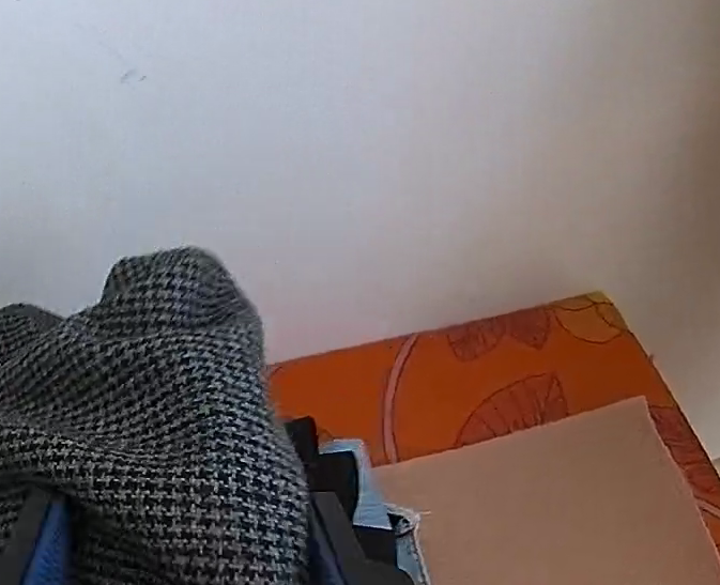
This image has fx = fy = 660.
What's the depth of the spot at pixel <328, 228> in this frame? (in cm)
32.4 centimeters or so.

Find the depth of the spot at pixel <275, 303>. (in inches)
Looks like 13.5 inches.

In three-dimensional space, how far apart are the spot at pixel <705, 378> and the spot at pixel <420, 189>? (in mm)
About 365 millimeters.

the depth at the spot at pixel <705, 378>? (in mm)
Approximately 526 millimeters.

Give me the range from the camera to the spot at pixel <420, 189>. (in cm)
Somewhere near 32.5 centimeters.

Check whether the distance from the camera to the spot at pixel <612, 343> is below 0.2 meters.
No.

